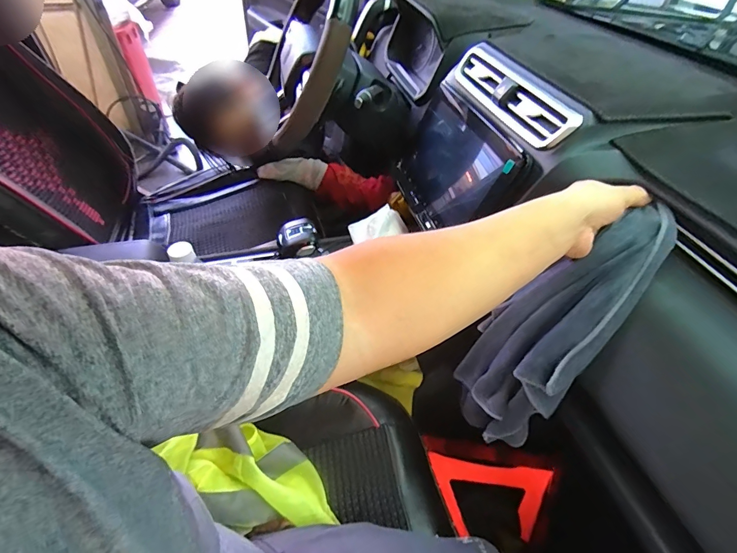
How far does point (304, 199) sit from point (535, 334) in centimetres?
79.5

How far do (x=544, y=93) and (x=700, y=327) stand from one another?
0.324 metres

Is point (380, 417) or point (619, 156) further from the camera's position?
point (380, 417)

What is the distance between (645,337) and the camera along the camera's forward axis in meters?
0.385

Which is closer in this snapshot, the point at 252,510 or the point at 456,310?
the point at 456,310

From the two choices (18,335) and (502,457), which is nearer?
(18,335)

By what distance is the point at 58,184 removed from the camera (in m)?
0.812

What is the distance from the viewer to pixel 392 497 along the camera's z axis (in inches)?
22.08

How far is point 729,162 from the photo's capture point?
15.59 inches

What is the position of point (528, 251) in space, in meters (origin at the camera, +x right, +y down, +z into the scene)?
(0.139, -0.022, 0.349)

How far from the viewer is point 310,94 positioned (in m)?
0.708

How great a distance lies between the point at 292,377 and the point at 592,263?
333mm

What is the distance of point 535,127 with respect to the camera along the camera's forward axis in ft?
1.630

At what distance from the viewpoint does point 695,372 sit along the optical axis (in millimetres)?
355

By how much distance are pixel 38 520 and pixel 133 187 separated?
111.8cm

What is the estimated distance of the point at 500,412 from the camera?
518 millimetres

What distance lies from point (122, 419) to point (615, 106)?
0.531 m

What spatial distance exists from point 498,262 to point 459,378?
34.3 centimetres

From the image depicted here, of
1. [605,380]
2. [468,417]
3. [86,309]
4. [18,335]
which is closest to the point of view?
[18,335]

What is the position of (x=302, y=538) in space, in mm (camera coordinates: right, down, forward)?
(-77, 302, 463)

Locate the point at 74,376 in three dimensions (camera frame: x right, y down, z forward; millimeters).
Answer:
(-117, 40, 160)

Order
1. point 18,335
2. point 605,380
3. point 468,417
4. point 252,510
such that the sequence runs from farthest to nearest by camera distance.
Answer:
point 468,417, point 252,510, point 605,380, point 18,335

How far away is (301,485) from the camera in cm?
56.9
